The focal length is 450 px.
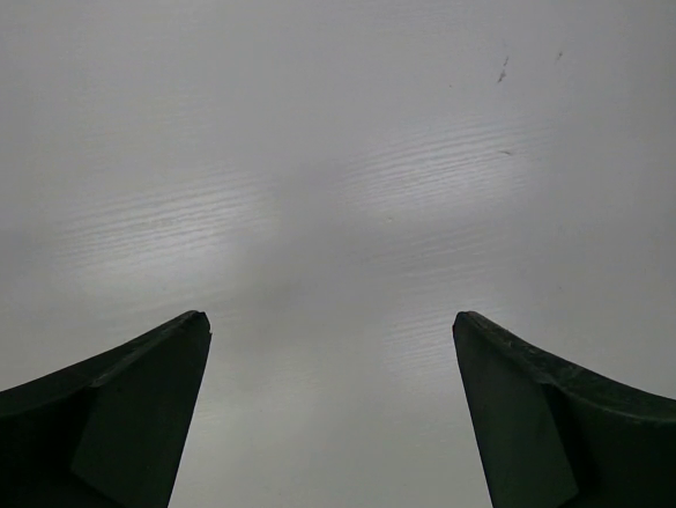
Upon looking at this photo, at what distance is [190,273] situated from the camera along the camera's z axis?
293 millimetres

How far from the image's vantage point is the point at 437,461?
0.327m

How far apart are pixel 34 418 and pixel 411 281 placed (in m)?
0.260

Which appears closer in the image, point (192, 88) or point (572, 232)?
point (192, 88)

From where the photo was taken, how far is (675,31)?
31.2cm

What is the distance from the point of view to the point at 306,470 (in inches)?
12.47

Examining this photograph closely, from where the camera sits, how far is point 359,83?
293 mm

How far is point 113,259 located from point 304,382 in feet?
0.483

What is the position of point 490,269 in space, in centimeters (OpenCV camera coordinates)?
(10.8, 1.1, 31.6)

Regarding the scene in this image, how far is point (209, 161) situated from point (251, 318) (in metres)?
0.104

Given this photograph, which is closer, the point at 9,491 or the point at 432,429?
the point at 9,491

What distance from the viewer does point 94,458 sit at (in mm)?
84

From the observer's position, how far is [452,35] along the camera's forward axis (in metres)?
0.296

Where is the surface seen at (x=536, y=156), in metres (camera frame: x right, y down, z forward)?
(0.138, -0.067, 0.311)

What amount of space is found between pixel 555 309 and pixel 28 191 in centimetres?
35.8

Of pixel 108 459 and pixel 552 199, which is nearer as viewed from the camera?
pixel 108 459

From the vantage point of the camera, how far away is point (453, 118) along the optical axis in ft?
0.990

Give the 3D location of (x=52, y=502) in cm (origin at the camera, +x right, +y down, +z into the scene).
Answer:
(-4.7, 4.1, 7.3)

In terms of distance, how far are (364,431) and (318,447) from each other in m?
0.035

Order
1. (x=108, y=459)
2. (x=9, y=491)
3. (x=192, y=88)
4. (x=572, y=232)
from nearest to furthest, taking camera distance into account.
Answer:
(x=9, y=491), (x=108, y=459), (x=192, y=88), (x=572, y=232)

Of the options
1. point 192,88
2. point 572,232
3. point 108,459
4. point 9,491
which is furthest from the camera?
point 572,232

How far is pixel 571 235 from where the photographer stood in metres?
0.319

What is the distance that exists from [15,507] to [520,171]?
0.314 metres
